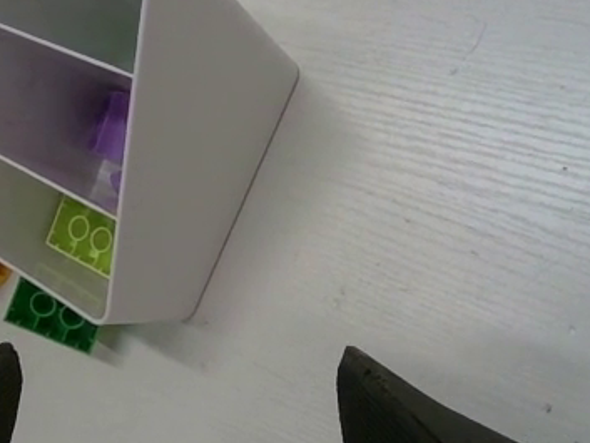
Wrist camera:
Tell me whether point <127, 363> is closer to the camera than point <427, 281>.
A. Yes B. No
B. No
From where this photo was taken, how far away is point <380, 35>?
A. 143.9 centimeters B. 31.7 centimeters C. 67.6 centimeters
B. 31.7 centimeters
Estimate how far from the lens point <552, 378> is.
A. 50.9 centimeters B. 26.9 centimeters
B. 26.9 centimeters
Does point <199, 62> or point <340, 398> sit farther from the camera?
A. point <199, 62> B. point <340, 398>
A. point <199, 62>
